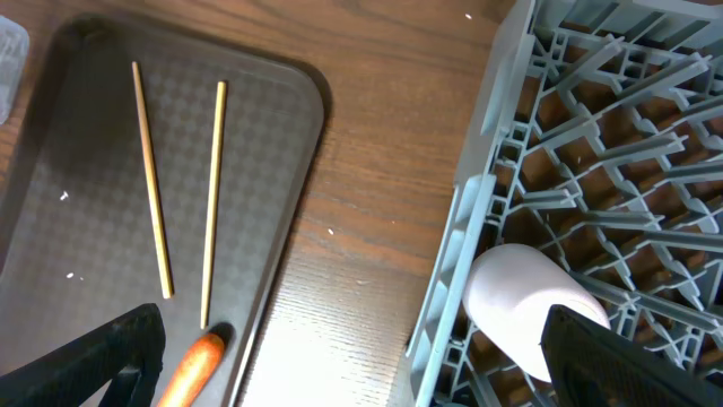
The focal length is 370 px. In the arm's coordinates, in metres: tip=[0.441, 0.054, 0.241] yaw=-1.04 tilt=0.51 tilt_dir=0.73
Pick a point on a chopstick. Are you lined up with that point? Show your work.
Chopstick: at (159, 235)
Going straight down, the gripper lands at: (387, 257)
Offset right in the image ≈ -0.227 m
Offset up in the image ≈ 0.018 m
Image right, in the arm's axes = (cos(yaw), sin(yaw)) = (cos(-1.04), sin(-1.04)) = (0.506, -0.862)
Image up, in the arm's axes = (-sin(yaw), cos(yaw)) = (0.862, 0.506)
Move = offset right · image right + offset up · image up = -0.227 · (0.506, -0.862) + 0.018 · (0.862, 0.506) = (-0.099, 0.205) m
New position = tip + move = (0.441, 0.054) + (-0.099, 0.205) = (0.342, 0.259) m
Length of the move = √((-0.099)² + 0.205²) = 0.228 m
Lined up (within 0.02 m)? 0.228 ≥ 0.02, so no
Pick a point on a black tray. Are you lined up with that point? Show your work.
Black tray: at (81, 235)
Going straight down, the gripper lands at: (387, 257)
Offset right in the image ≈ -0.316 m
Offset up in the image ≈ 0.016 m
Image right, in the arm's axes = (cos(yaw), sin(yaw)) = (cos(-1.04), sin(-1.04)) = (0.506, -0.862)
Image up, in the arm's axes = (-sin(yaw), cos(yaw)) = (0.862, 0.506)
Move = offset right · image right + offset up · image up = -0.316 · (0.506, -0.862) + 0.016 · (0.862, 0.506) = (-0.146, 0.280) m
New position = tip + move = (0.441, 0.054) + (-0.146, 0.280) = (0.295, 0.334) m
Length of the move = √((-0.146)² + 0.280²) = 0.316 m
Lined up (within 0.02 m)? 0.316 ≥ 0.02, so no
